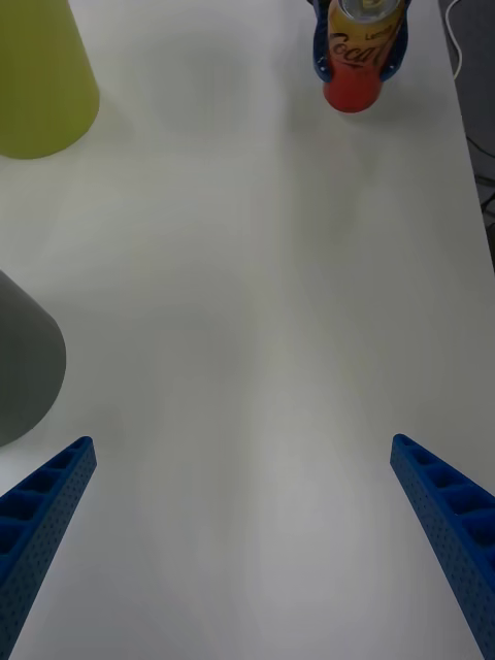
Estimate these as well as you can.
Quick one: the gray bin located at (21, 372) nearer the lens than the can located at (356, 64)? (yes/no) Yes
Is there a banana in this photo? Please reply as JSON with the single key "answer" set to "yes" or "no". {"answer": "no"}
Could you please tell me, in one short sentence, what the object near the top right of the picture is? It is a Coca-Cola drink can.
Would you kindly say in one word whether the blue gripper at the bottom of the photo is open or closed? Open
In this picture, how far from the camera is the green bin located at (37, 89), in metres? 0.396
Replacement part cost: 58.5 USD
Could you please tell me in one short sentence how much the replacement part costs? The replacement part costs 58.5 USD.
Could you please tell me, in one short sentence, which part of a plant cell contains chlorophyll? Chlorophyll is found in the chloroplasts.
